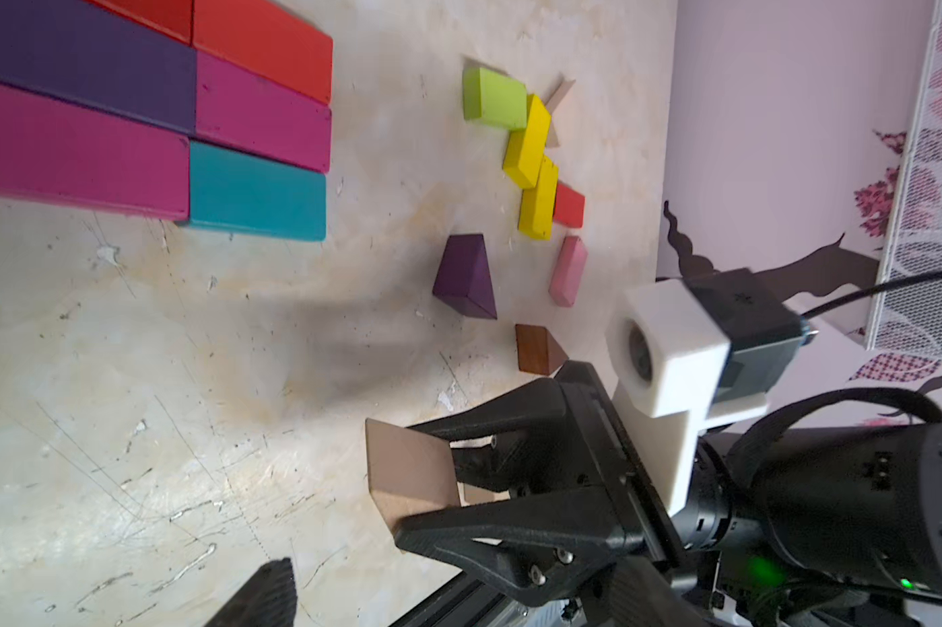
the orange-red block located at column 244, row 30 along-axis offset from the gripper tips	0.15 m.
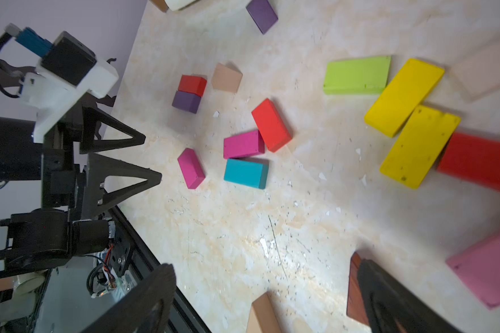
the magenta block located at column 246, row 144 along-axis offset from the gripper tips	0.18 m.
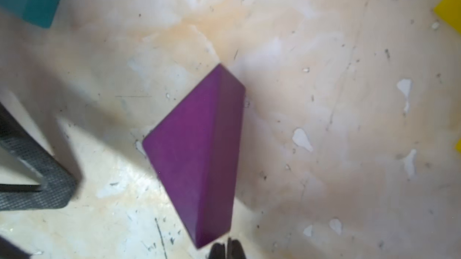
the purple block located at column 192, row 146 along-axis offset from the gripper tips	0.01 m.
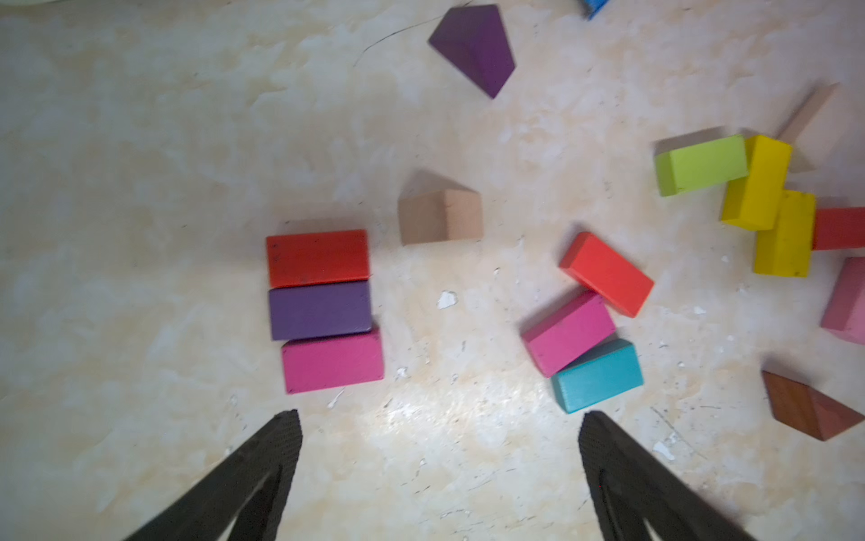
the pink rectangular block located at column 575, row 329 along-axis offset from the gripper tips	0.10 m.
